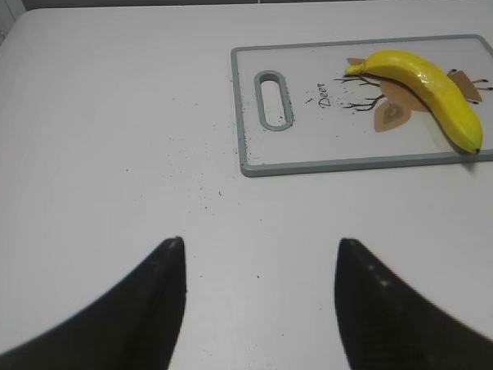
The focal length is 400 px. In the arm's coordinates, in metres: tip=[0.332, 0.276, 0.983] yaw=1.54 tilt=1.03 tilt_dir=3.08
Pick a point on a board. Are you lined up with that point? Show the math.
Board: pixel (315, 141)
Where the gripper would land, going straight down: below the picture
Error right in the picture ≈ 0.078 m
Error up in the picture ≈ 0.254 m
Picture right, in the arm's axes = (cos(yaw), sin(yaw)) = (cos(1.54), sin(1.54)) = (0.031, 1.000)
Picture up, in the arm's axes = (-sin(yaw), cos(yaw)) = (-1.000, 0.031)
Move = error right × picture right + error up × picture up = 0.078 × (0.031, 1.000) + 0.254 × (-1.000, 0.031) = (-0.252, 0.086) m
Goal = tip + move = (0.332, 0.276) + (-0.252, 0.086) = (0.080, 0.362) m
Distance to move = √((-0.252)² + 0.086²) = 0.266 m
Lined up (within 0.02 m)? 0.266 ≥ 0.02, so no
